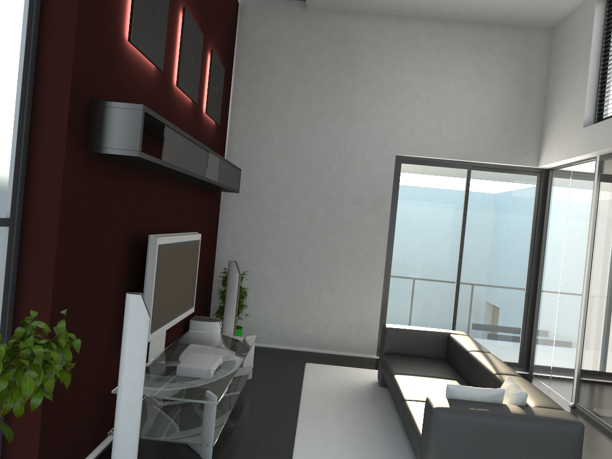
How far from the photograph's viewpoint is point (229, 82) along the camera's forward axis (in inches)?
272

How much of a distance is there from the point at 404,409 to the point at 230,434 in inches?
53.4

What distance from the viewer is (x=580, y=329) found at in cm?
571

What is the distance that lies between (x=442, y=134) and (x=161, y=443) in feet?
16.6

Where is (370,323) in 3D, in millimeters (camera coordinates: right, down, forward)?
(849, 1243, 7000)

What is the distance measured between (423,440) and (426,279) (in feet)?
12.9

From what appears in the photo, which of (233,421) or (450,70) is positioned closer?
(233,421)

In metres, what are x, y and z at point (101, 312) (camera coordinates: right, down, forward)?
(-1.34, 0.55, 3.48)

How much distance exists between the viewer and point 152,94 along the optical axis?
4061 mm

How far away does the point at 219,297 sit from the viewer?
7065mm

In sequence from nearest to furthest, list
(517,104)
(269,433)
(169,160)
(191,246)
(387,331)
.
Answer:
(169,160), (269,433), (191,246), (387,331), (517,104)

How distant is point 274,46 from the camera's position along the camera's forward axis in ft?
23.0

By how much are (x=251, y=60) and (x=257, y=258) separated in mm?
2623

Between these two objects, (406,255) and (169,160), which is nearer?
(169,160)

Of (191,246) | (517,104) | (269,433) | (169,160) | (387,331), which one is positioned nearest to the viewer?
(169,160)

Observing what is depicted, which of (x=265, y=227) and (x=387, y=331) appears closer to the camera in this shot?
(x=387, y=331)

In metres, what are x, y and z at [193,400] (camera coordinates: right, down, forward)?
(-0.76, 1.15, 3.59)

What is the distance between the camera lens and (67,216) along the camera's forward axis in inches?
114

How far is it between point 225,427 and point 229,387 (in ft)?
1.89

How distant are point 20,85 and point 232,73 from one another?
14.8ft

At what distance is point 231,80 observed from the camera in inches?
276

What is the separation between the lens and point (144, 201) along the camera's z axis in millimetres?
4114

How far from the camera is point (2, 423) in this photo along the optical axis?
1278 mm
